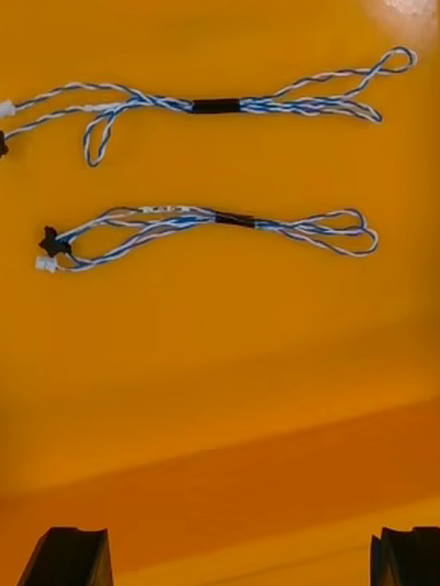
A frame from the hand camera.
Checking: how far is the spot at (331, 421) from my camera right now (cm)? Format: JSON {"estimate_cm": 31.4}
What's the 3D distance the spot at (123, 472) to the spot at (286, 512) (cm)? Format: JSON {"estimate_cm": 8.8}
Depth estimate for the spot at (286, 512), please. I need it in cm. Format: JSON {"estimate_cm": 26.9}
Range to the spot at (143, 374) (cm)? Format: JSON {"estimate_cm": 29.6}
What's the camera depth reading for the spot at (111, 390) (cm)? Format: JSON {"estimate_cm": 29.7}
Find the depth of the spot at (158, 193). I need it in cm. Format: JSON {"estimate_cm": 26.8}
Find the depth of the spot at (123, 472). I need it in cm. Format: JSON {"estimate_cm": 31.1}
